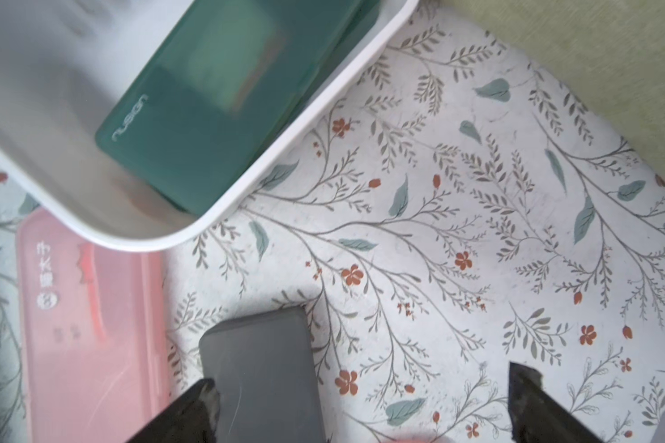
Mirror this picture across its vertical midline: is the floral cloth @ (473,234) now left or right of centre? left
Suppose a fan blew on the floral cloth @ (473,234) from the side that faces the centre of the picture. Which way would it get pushed, right or left? right
Which vertical edge of the picture, right or left, is furthest from the white tub @ (43,49)? right
